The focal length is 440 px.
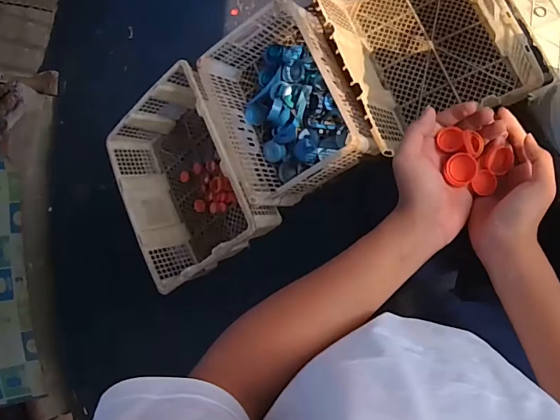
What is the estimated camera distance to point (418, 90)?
949 mm

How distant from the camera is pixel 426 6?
0.938 m

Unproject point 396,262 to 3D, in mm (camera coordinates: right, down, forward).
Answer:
(105, 47, 385)

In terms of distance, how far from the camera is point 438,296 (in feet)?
1.652

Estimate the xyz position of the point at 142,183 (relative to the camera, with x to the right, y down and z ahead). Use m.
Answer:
(-0.395, -0.078, 1.208)

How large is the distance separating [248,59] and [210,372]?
0.886m

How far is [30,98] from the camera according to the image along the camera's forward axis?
2.254 m

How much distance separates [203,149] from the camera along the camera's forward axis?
1.198 metres

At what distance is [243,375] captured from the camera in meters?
0.355

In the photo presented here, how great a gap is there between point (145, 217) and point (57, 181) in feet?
5.390

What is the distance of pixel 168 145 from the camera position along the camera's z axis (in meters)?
1.269

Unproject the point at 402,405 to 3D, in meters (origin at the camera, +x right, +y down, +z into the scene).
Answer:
(0.073, 0.124, 0.251)

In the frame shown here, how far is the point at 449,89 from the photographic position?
3.002 feet

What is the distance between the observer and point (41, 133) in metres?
2.434
